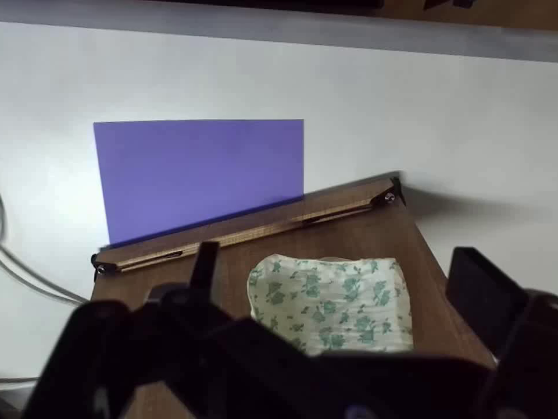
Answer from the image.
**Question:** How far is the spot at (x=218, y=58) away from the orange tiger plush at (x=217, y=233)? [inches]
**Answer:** No orange tiger plush in view, so I can't say.

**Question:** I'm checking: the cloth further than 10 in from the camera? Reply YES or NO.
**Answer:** YES.

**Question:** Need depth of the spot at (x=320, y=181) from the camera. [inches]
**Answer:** 21.5 in.

